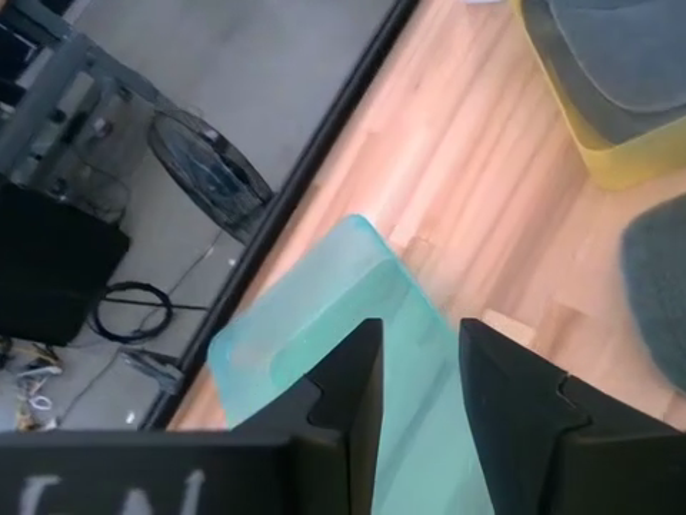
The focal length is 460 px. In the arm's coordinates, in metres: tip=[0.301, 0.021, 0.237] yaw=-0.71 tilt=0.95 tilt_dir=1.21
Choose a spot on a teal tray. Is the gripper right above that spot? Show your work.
Teal tray: at (306, 329)
Spot straight below the gripper: (562, 456)
Offset right in the picture ≈ -0.212 m
Offset up in the picture ≈ 0.126 m
Picture right, in the arm's axes = (cos(yaw), sin(yaw)) = (cos(-0.71), sin(-0.71)) = (0.758, -0.652)
Picture up, in the arm's axes = (-sin(yaw), cos(yaw)) = (0.652, 0.758)
Move = offset right × picture right + offset up × picture up = -0.212 × (0.758, -0.652) + 0.126 × (0.652, 0.758) = (-0.079, 0.234) m
New position = tip + move = (0.301, 0.021) + (-0.079, 0.234) = (0.222, 0.255) m
Distance to move = √((-0.079)² + 0.234²) = 0.247 m
Lined up (within 0.02 m)? 0.247 ≥ 0.02, so no
